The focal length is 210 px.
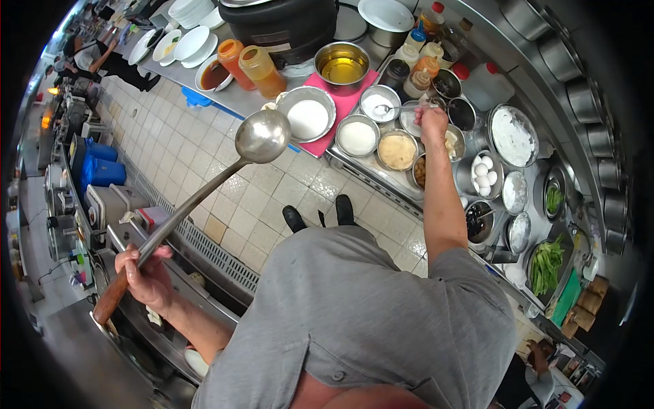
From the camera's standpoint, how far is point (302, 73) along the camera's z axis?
61.1cm

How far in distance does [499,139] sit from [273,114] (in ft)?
2.278

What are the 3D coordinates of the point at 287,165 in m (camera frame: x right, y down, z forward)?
(-0.314, -0.288, 1.569)

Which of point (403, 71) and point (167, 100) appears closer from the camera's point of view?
point (403, 71)

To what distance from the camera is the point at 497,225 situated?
0.659 metres

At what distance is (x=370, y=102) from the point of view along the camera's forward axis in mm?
598

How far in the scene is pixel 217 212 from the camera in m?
1.699

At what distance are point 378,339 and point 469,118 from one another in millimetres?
708

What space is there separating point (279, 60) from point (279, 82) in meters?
0.081

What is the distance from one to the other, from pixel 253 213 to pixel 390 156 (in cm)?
132.9

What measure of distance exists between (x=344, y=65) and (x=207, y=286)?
83.17 inches

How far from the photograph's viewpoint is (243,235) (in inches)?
66.01

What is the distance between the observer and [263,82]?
20.73 inches

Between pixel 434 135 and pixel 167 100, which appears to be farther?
pixel 167 100

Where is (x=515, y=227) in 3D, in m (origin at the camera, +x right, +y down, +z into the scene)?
(0.817, 0.103, 0.638)

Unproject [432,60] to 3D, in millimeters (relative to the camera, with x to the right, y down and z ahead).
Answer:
(282, -390, 423)

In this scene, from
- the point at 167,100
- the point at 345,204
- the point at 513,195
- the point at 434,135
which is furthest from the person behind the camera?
the point at 167,100

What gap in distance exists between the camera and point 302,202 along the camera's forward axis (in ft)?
5.271

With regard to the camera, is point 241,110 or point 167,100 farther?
point 167,100

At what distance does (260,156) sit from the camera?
0.400 meters

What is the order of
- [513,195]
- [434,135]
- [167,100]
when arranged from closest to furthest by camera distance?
[434,135]
[513,195]
[167,100]

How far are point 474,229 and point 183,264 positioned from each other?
2.313 m

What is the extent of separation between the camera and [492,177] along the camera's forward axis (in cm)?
54.9
